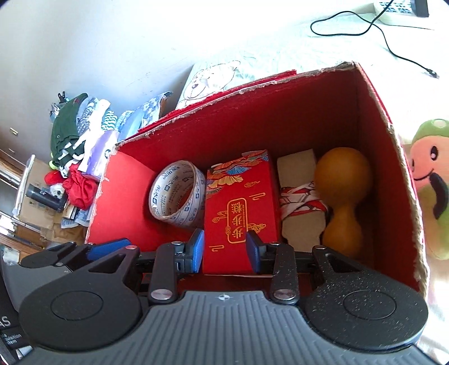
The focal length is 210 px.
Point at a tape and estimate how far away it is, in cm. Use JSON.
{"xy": [176, 194], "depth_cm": 31.1}
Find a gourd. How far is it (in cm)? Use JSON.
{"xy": [341, 202], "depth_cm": 15.5}
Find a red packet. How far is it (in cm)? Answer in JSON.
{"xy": [238, 213], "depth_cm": 20.9}
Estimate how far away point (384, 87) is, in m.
0.220
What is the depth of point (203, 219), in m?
0.260
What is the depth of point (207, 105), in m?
0.178
